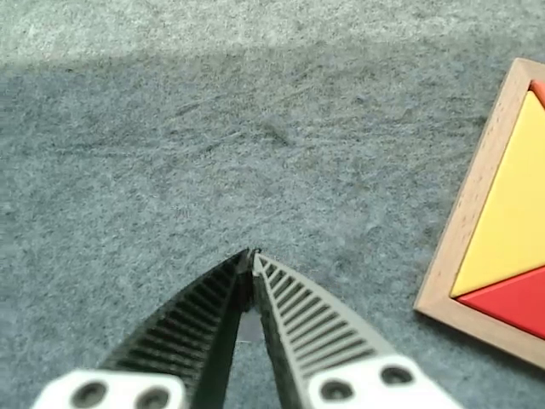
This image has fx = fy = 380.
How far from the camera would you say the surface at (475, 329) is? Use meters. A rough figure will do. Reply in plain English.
In this image, the depth of the surface at (475, 329) is roughly 0.14 meters.
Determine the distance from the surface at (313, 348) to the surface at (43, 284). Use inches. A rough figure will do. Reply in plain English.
Between the surface at (313, 348) and the surface at (43, 284), the distance is 6 inches.
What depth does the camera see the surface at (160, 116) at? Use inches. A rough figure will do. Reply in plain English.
The surface at (160, 116) lies at roughly 8 inches from the camera.
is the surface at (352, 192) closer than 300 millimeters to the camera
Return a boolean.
True
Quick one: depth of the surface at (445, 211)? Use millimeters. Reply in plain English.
Looking through the camera, the surface at (445, 211) is about 164 millimeters away.
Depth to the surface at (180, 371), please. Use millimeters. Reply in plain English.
The camera sees the surface at (180, 371) at a depth of 79 millimeters.
